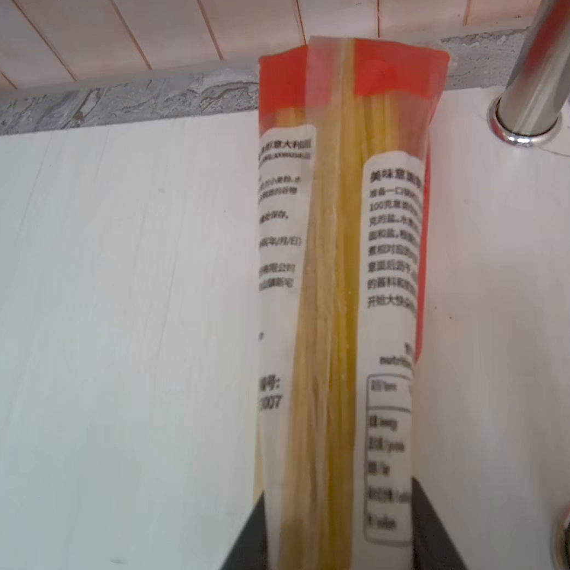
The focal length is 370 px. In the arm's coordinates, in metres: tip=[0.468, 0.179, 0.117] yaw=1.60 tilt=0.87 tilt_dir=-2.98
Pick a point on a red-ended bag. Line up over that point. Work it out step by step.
Red-ended bag: at (340, 256)
Where the gripper would land: (330, 501)
Error right in the image ≈ 0.006 m
Error up in the image ≈ 0.058 m
Image right, in the arm's axes = (cos(yaw), sin(yaw)) = (cos(1.60), sin(1.60)) = (-0.029, 1.000)
Image up, in the arm's axes = (-sin(yaw), cos(yaw)) = (-1.000, -0.029)
Move = error right × image right + error up × image up = 0.006 × (-0.029, 1.000) + 0.058 × (-1.000, -0.029) = (-0.058, 0.004) m
New position = tip + move = (0.468, 0.179) + (-0.058, 0.004) = (0.410, 0.183) m
Length of the move = √((-0.058)² + 0.004²) = 0.058 m
Lined up already (within 0.02 m)? 0.058 ≥ 0.02, so no
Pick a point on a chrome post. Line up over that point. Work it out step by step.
Chrome post: at (537, 57)
Where the gripper would land: (330, 501)
Error right in the image ≈ 0.078 m
Error up in the image ≈ 0.136 m
Image right, in the arm's axes = (cos(yaw), sin(yaw)) = (cos(1.60), sin(1.60)) = (-0.029, 1.000)
Image up, in the arm's axes = (-sin(yaw), cos(yaw)) = (-1.000, -0.029)
Move = error right × image right + error up × image up = 0.078 × (-0.029, 1.000) + 0.136 × (-1.000, -0.029) = (-0.138, 0.074) m
New position = tip + move = (0.468, 0.179) + (-0.138, 0.074) = (0.330, 0.253) m
Length of the move = √((-0.138)² + 0.074²) = 0.157 m
Lined up already (within 0.02 m)? 0.157 ≥ 0.02, so no
